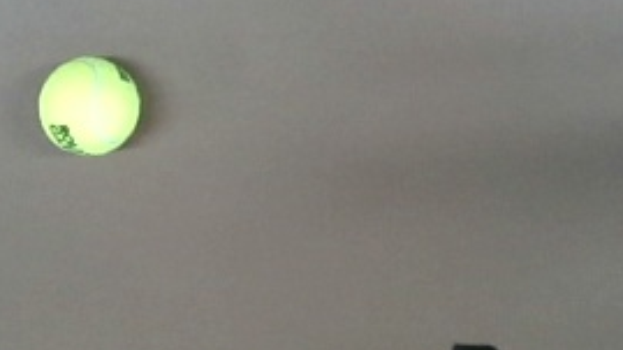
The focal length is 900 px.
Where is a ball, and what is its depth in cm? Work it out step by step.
Position in the image: (86, 103)
Edge pixels: (40, 105), (140, 105)
Size in the image = 140 - 40 = 100 px
Physical size: about 6.7 cm
Distance = focal length * physical size / size in the image = 900 * 6.7 / 100 = 60.3 cm
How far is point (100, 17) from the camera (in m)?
0.645
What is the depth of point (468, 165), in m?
0.654
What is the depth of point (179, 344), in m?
0.666
